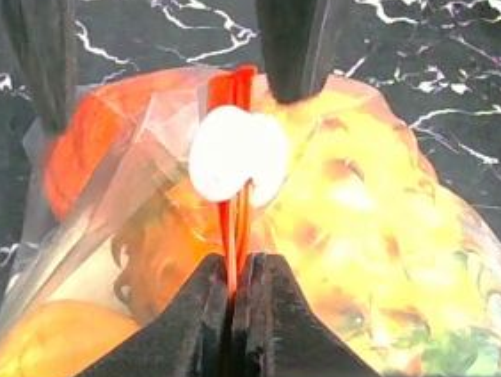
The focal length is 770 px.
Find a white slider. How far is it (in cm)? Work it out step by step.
Pixel: (238, 144)
Opposite edges: (190, 150), (287, 162)
Size in the image = sqrt((287 - 190)**2 + (162 - 150)**2) = 98 px
True size ~ 1.6 cm
Depth = focal length * true size / size in the image = 770 * 1.6 / 98 = 12.6 cm
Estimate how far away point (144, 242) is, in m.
0.18
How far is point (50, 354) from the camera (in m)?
0.18
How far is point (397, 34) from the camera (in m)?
0.45
